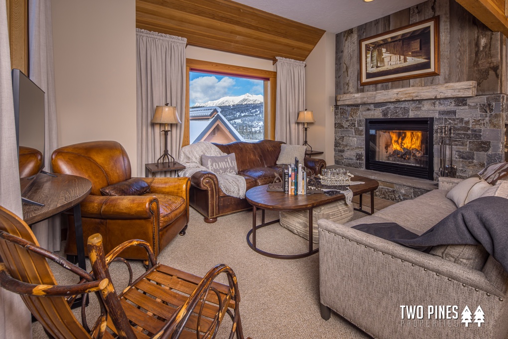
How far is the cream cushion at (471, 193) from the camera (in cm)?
224.6
